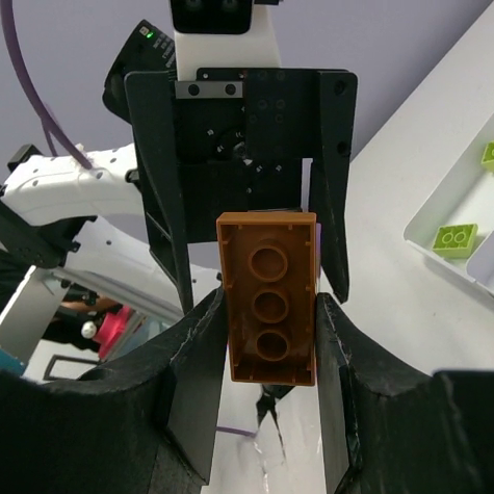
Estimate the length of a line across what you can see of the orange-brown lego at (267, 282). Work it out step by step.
True size ≈ 6.1 cm
Endpoints: (267, 212), (267, 382)
Size in pixels = 382 − 212 = 170 px
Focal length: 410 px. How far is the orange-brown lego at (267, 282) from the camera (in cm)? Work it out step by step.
Distance = focal length × true size / size in pixels = 410 × 6.1 / 170 = 14.7 cm
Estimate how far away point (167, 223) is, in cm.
19.9
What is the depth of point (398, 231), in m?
0.57
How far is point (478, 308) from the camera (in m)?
0.41
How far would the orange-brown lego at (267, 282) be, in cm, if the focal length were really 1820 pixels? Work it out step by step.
Distance = focal length × true size / size in pixels = 1820 × 6.1 / 170 = 65.3 cm
